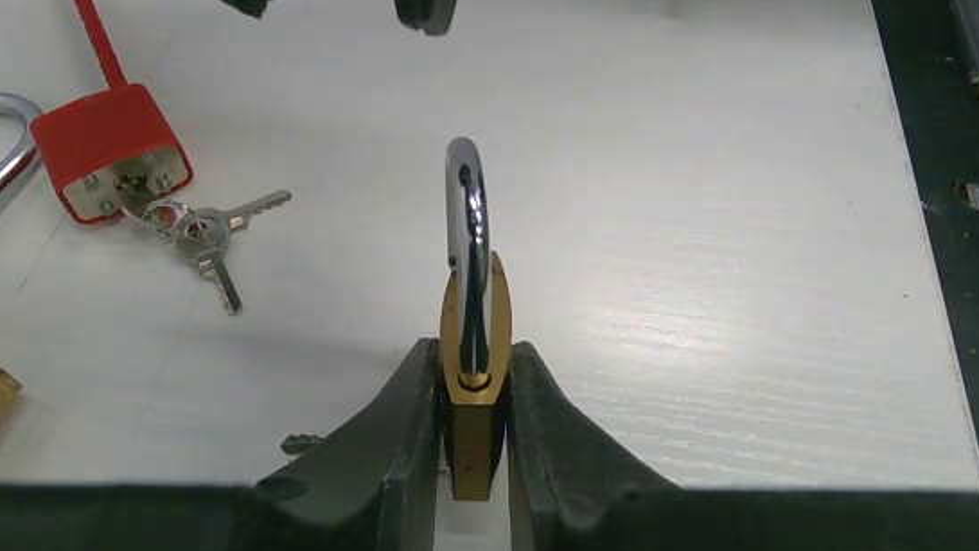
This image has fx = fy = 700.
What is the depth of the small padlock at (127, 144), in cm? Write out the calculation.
Physical size ≈ 3.2 cm
Opposite edges: (51, 176), (170, 127)
Size in pixels = √((170 - 51)² + (176 - 127)²) = 129 px
Depth = focal length · physical size / size in pixels = 700 · 3.2 / 129 = 17.4 cm
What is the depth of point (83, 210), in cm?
18.7
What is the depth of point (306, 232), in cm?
19.1
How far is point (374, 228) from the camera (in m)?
0.192
